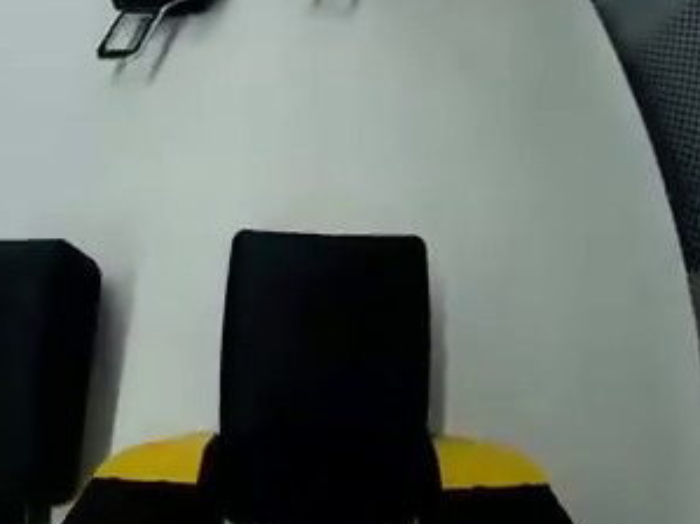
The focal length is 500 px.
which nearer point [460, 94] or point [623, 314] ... Point [623, 314]
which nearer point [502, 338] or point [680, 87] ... Point [502, 338]
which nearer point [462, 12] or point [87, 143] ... Point [87, 143]
